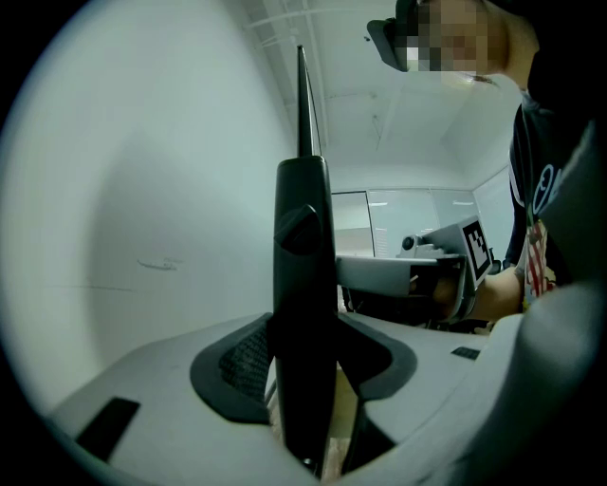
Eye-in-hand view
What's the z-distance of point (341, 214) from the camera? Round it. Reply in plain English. The distance from the camera to point (341, 214) is 7 ft.
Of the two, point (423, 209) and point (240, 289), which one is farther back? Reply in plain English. Looking at point (423, 209) and point (240, 289), the one further back is point (423, 209).
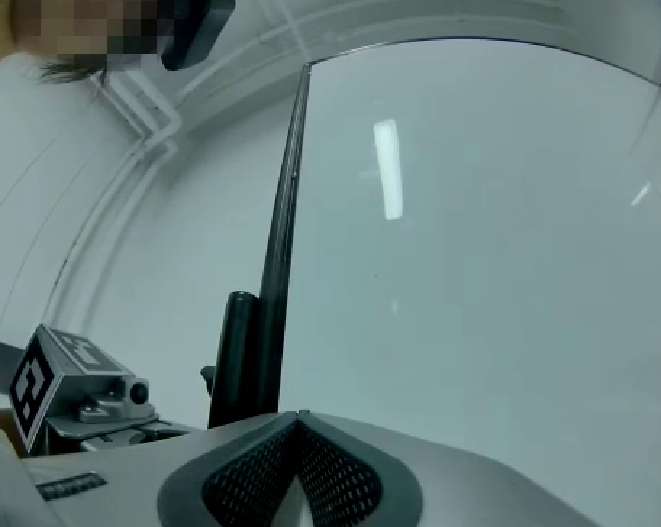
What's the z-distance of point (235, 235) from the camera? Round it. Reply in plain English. The distance from the camera to point (235, 235) is 3 ft.
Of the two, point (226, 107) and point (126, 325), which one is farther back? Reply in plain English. Looking at point (226, 107) and point (126, 325), the one further back is point (226, 107).
